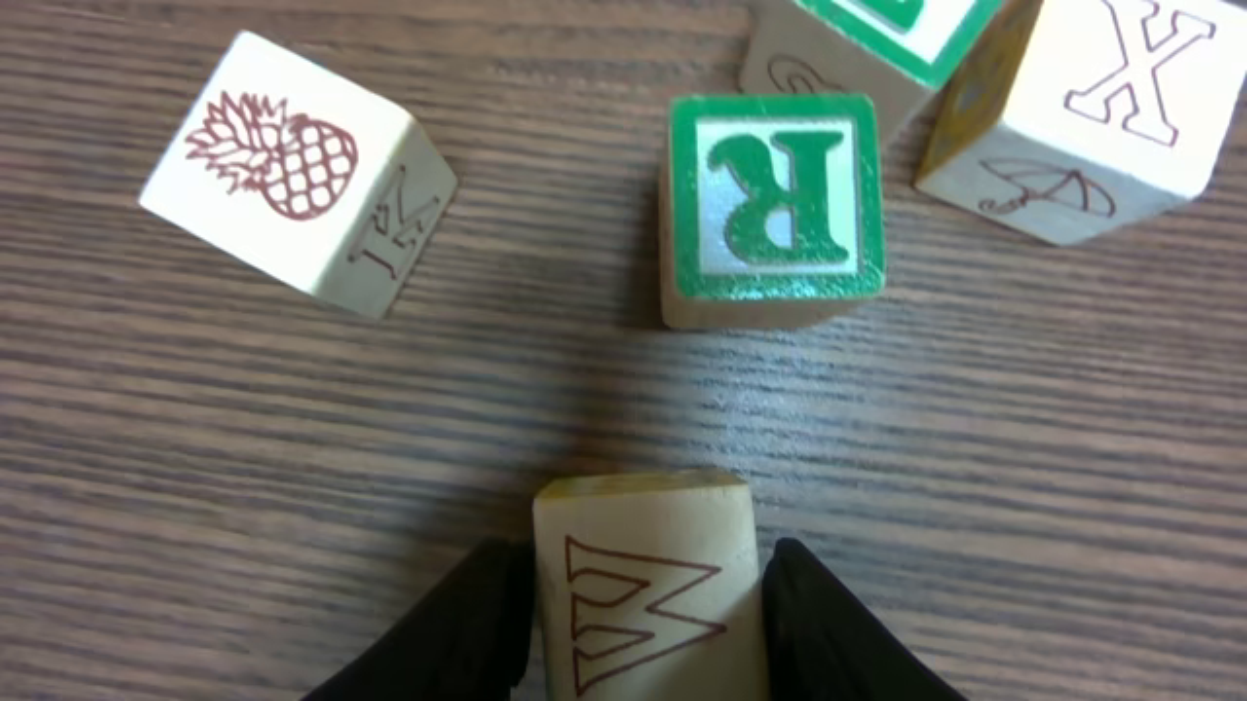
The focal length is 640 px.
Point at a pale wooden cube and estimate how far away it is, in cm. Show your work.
Pixel: (304, 178)
Opposite edges: (257, 266), (356, 85)
Size in the image = sqrt((356 - 257)^2 + (266 - 85)^2) = 206 px
True size: about 3.0 cm
Distance from the camera = focal length * true size / size in the image = 640 * 3.0 / 206 = 9.3 cm
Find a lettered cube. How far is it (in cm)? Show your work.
Pixel: (772, 207)
Opposite edges: (663, 212), (881, 212)
Size in the image = 881 - 663 = 218 px
True size: about 3.0 cm
Distance from the camera = focal length * true size / size in the image = 640 * 3.0 / 218 = 8.8 cm
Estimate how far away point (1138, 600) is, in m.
0.12
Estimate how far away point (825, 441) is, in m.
0.12
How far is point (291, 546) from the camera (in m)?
0.12
